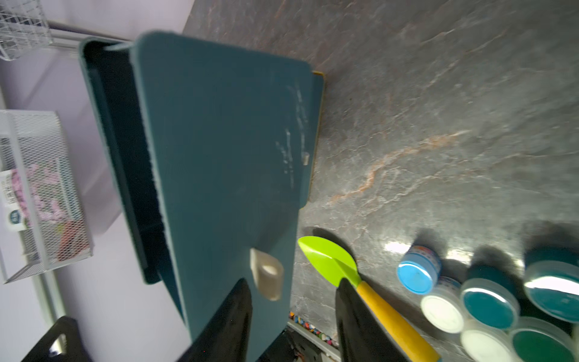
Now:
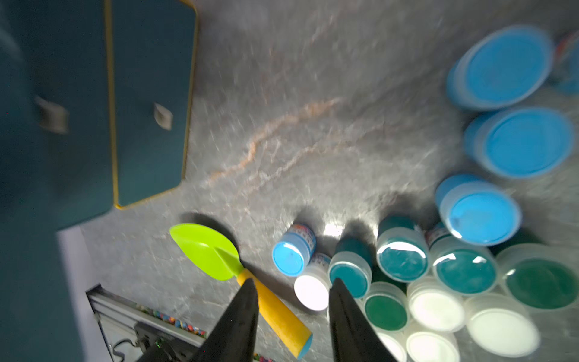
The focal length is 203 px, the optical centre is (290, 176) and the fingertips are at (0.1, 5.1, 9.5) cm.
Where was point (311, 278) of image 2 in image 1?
[440, 300]
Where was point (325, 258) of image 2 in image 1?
[453, 283]
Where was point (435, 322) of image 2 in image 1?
out of view
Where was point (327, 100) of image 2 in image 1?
[450, 133]
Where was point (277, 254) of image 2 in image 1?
[402, 272]
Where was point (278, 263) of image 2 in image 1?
[403, 280]
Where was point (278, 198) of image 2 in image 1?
[397, 220]
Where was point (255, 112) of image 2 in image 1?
[373, 146]
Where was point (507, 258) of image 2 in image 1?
out of view
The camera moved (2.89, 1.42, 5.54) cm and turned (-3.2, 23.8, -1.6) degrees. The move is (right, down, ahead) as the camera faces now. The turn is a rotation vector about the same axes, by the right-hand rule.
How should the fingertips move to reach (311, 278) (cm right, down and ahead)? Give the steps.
Match in image 1: (440, 300)
Lens distortion: small
Without the rotation = (440, 300) rotated by (3.2, -23.8, 1.6) degrees = (331, 268)
Shift in x = 331 − 311 = 20 px
Pixels from centre = 331 − 290 = 41 px
Depth = (focal length × move right − pixels from centre × move ahead) / shift = (203 × 2.89 − 41 × 5.54) / 20 = (586.67 − 227.14) / 20 = 359.53 / 20 = 18.0 cm
Right of the camera ≈ 1.8 cm
Down from the camera ≈ 8.5 cm
From the fingertips = (right, down, depth) − fingertips = (1.8, 8.5, 18.0) − (0.1, 5.1, 9.5) = (1.7, 3.4, 8.5) cm
If I closed now, would that point be between the fingertips? no
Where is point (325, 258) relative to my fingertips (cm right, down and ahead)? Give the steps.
Match in image 1: (453, 283)
Lens distortion: small
Without the rotation = (453, 283) rotated by (3.2, -23.8, 1.6) degrees = (340, 253)
Shift in x = 340 − 325 = 15 px
Pixels from centre = 340 − 290 = 50 px
Depth = (focal length × move right − pixels from centre × move ahead) / shift = (203 × 2.89 − 50 × 5.54) / 15 = (586.67 − 277) / 15 = 309.67 / 15 = 20.6 cm
Right of the camera ≈ 3.5 cm
Down from the camera ≈ 7.9 cm
From the fingertips = (right, down, depth) − fingertips = (3.5, 7.9, 20.6) − (0.1, 5.1, 9.5) = (3.4, 2.8, 11.1) cm
If I closed now, would that point be between the fingertips? no
